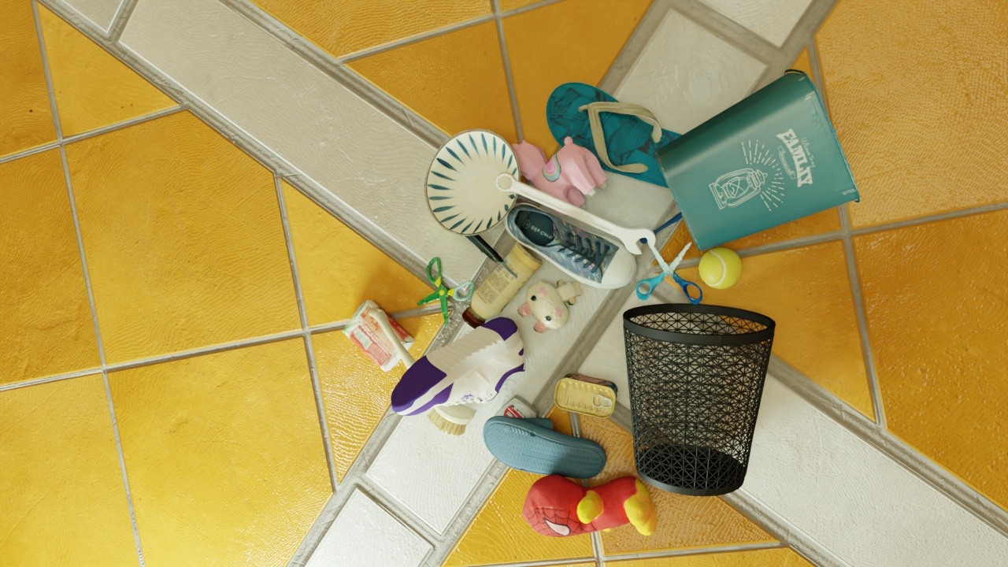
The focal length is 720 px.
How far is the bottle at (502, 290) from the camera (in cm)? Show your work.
Edges: (530, 252), (468, 324)
Actual size: about 16.1 cm
Apparent size = sqrt((530 - 468)^2 + (324 - 252)^2) = 95 px
Depth = focal length * actual size / apparent size = 720 * 16.1 / 95 = 122.0 cm
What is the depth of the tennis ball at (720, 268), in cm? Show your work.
Edges: (698, 268), (742, 268)
Actual size: about 6.8 cm
Apparent size = 742 - 698 = 44 px
Depth = focal length * actual size / apparent size = 720 * 6.8 / 44 = 111.3 cm
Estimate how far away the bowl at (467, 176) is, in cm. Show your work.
Edges: (472, 130), (472, 235)
Actual size: about 17.6 cm
Apparent size = 235 - 130 = 105 px
Depth = focal length * actual size / apparent size = 720 * 17.6 / 105 = 120.7 cm
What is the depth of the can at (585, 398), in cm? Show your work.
Edges: (555, 389), (616, 401)
Actual size: about 10.3 cm
Apparent size = sqrt((616 - 555)^2 + (401 - 389)^2) = 62 px
Depth = focal length * actual size / apparent size = 720 * 10.3 / 62 = 119.6 cm
